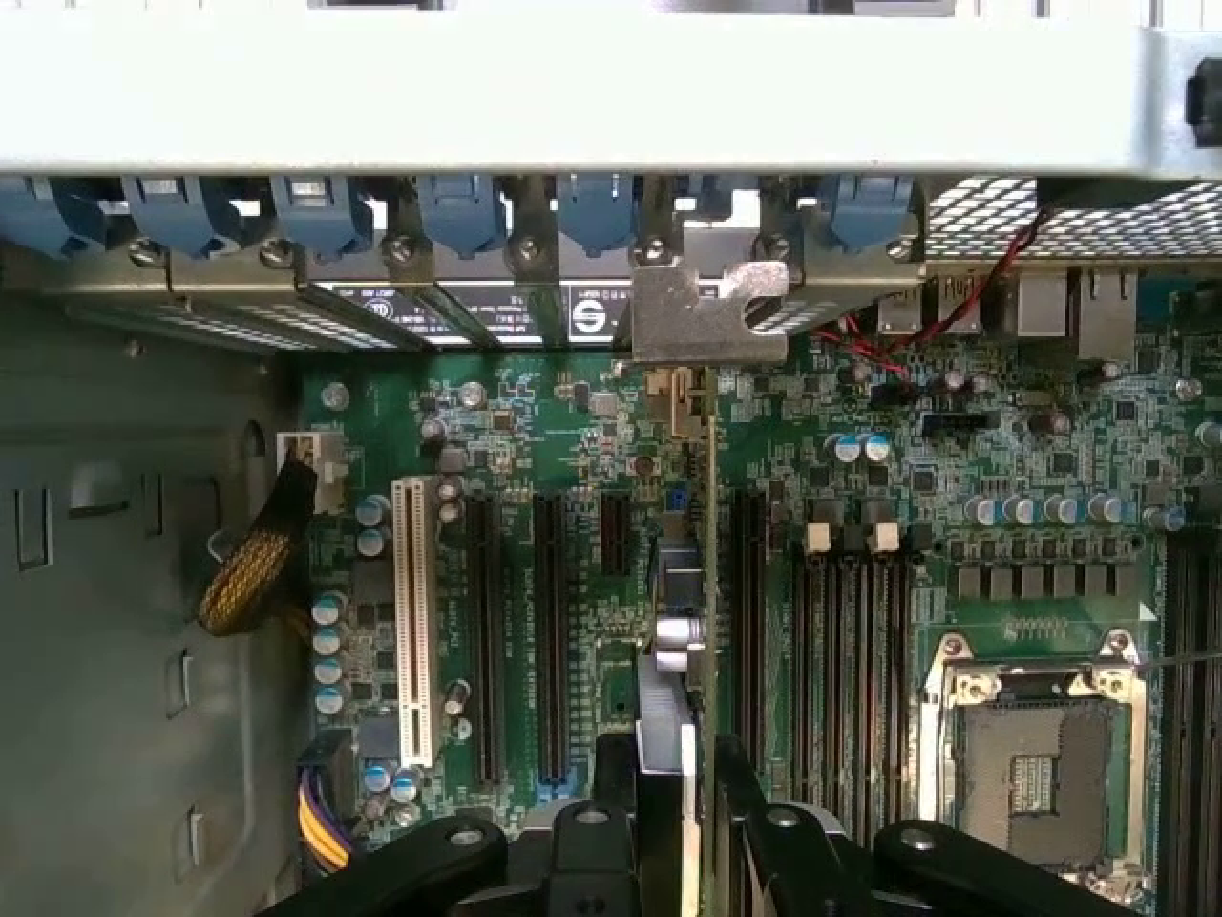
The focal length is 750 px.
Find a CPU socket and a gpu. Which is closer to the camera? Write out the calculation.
CPU socket: pixel (1043, 757), depth ~ 24.3 cm
Gpu: pixel (686, 633), depth ~ 13.5 cm
Comparison: 13.5 < 24.3
Closer to the camera: gpu
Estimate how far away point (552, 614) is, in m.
0.234
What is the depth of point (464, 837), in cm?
9.0
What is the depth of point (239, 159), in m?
0.078
